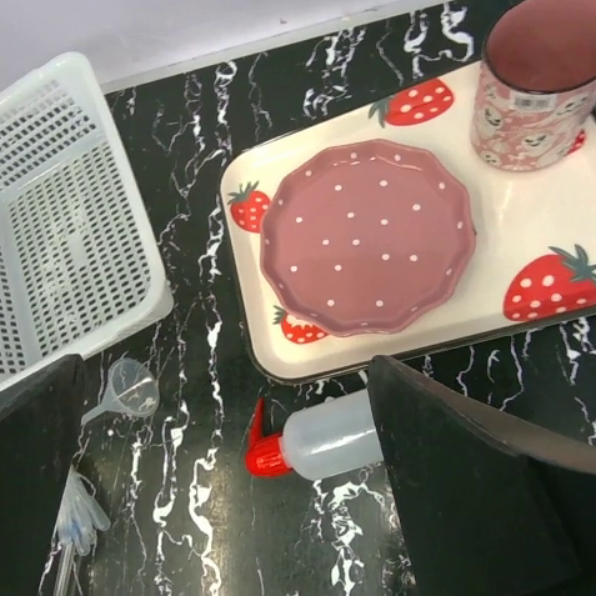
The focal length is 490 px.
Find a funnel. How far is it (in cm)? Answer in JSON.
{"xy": [133, 392], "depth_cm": 49.7}
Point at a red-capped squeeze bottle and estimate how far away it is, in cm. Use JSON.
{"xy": [330, 439], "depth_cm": 39.5}
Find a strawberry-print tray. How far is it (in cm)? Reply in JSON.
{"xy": [549, 261], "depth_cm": 41.3}
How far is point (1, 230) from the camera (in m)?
0.647
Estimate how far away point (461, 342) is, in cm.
41.3
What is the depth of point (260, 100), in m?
0.569
